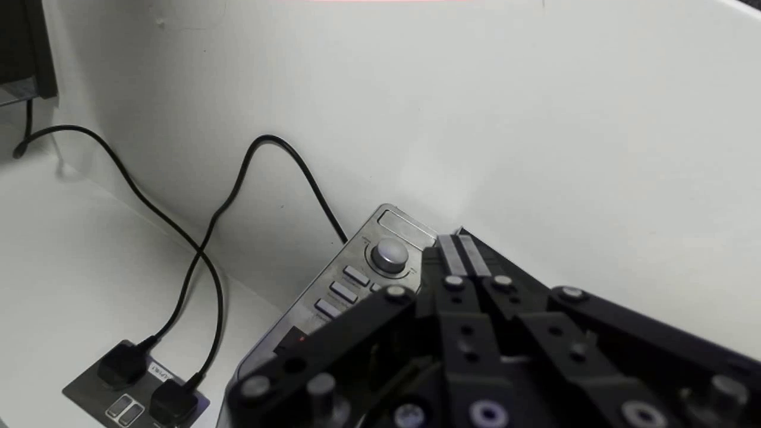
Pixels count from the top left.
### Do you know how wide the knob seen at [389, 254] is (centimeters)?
Maybe 3.1 cm.

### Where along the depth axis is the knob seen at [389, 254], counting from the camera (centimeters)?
Roughly 36.0 cm.

